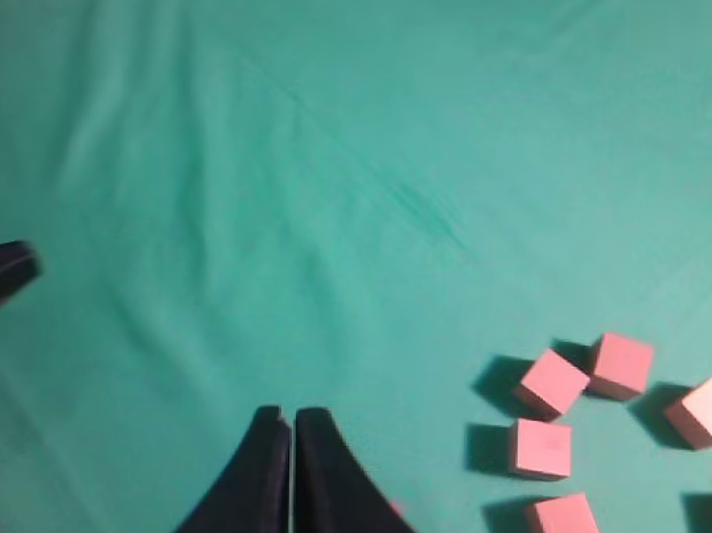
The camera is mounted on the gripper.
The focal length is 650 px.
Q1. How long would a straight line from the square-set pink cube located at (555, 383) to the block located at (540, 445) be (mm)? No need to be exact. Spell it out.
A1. thirty-nine millimetres

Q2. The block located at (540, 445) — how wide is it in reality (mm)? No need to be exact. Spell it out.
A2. thirty-five millimetres

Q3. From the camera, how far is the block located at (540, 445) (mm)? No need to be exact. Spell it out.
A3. three hundred ninety-two millimetres

